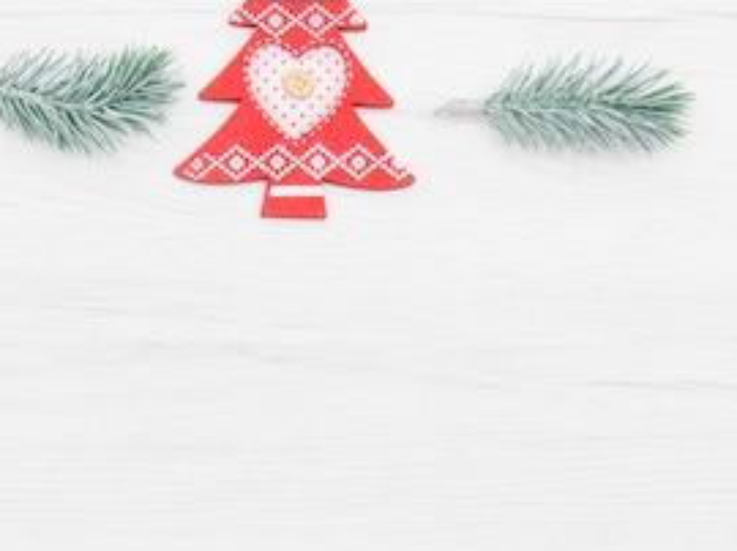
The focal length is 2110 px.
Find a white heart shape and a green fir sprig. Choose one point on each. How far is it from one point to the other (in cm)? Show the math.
White heart shape: pixel (296, 85), depth ≈ 74.5 cm
Green fir sprig: pixel (75, 96), depth ≈ 73.9 cm
Gap in the image plane ≈ 7.7 cm
Depth gap = 74.5 − 73.9 = 0.6 cm
Straight-line distance = √(gap in the image plane² + depth gap²) = √(7.7² + 0.6²) = 7.7 cm
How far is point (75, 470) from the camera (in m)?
0.746
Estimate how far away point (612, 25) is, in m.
0.757
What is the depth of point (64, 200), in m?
0.747
